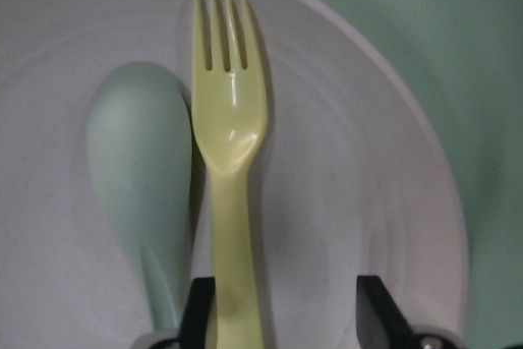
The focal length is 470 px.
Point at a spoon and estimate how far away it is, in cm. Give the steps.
Position in the image: (138, 139)
Edges: (138, 63), (138, 282)
Apparent size = 282 - 63 = 219 px
Real size ≈ 7.6 cm
Depth = focal length · real size / apparent size = 470 · 7.6 / 219 = 16.3 cm
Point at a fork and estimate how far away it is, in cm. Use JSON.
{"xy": [229, 91], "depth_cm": 15.7}
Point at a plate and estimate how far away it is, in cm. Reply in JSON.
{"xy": [30, 284], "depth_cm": 17.4}
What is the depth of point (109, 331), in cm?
17.4
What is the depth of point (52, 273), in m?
0.17
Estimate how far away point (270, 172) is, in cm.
16.5
